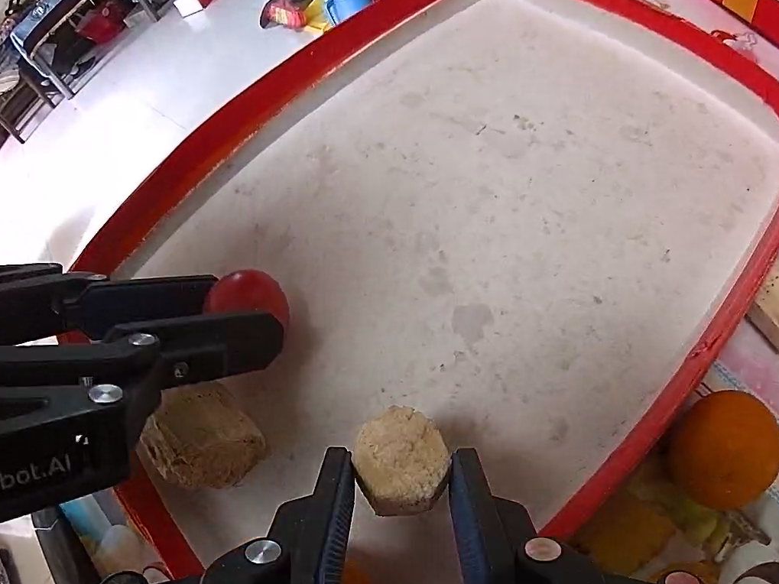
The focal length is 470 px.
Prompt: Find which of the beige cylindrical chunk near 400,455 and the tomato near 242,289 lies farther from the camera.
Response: The tomato.

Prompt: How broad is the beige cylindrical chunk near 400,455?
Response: About 23 mm.

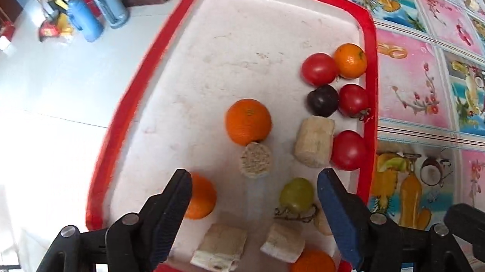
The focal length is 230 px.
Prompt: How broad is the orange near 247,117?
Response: About 34 mm.

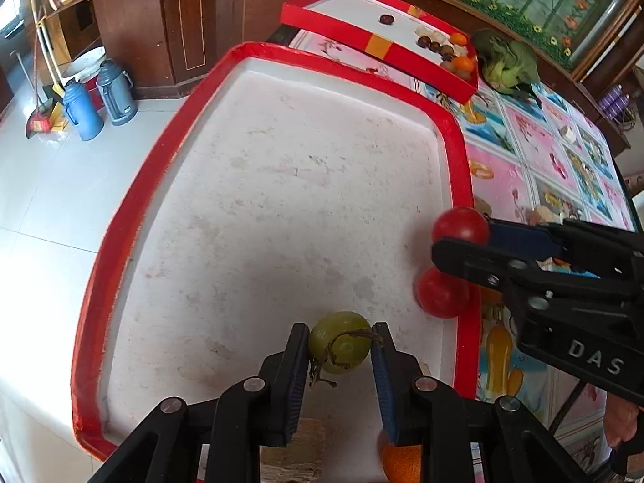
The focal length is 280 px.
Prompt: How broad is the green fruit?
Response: About 26 mm.

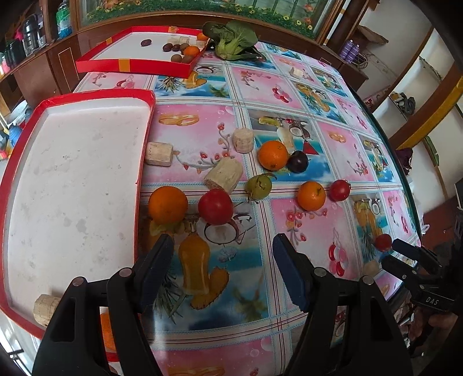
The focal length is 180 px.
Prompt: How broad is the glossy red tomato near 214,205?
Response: About 30 mm.

